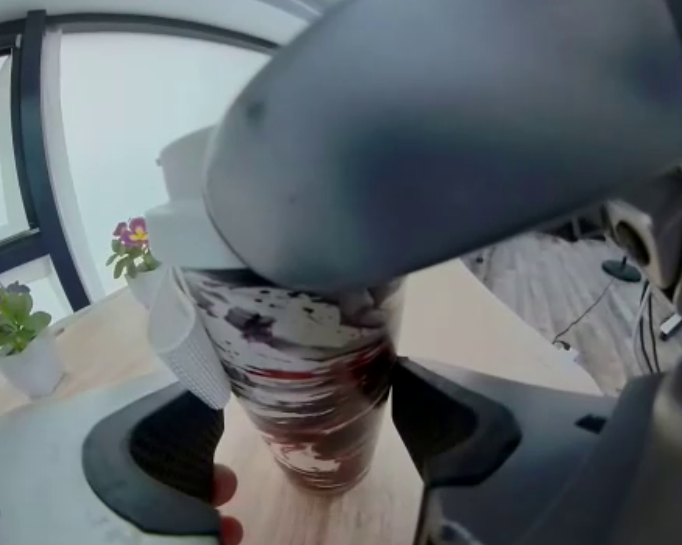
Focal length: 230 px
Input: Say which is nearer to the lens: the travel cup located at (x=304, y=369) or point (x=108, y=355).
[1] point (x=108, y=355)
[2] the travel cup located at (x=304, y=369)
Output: [2] the travel cup located at (x=304, y=369)
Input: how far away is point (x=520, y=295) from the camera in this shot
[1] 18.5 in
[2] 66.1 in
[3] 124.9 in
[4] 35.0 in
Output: [2] 66.1 in
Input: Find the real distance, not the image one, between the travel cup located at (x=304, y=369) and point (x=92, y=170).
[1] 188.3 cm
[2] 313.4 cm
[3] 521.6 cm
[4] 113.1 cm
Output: [4] 113.1 cm
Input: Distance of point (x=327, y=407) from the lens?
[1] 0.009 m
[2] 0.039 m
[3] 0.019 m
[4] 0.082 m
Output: [4] 0.082 m
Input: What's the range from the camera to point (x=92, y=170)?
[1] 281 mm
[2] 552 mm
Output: [2] 552 mm
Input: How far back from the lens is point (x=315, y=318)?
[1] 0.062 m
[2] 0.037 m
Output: [1] 0.062 m
